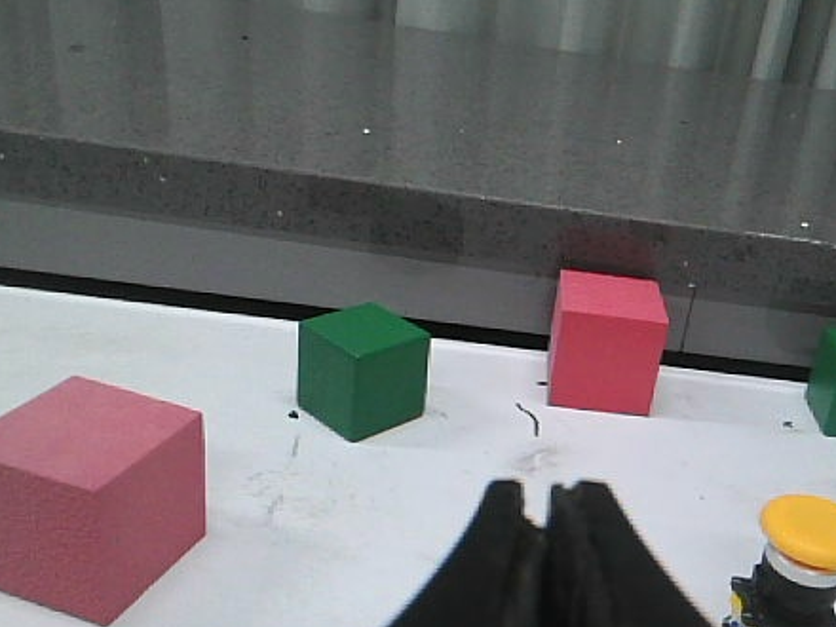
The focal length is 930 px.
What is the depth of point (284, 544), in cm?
38.8
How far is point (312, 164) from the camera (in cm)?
55.3
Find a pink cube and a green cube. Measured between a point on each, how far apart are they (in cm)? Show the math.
Pink cube: pixel (82, 487), depth ≈ 31.0 cm
Green cube: pixel (363, 360), depth ≈ 44.5 cm
Gap in the image plane ≈ 7.5 cm
Depth gap = 44.5 − 31.0 = 13.5 cm
Total distance = √(gap in the image plane² + depth gap²) = √(7.5² + 13.5²) = 15.4 cm
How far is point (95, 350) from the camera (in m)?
0.51
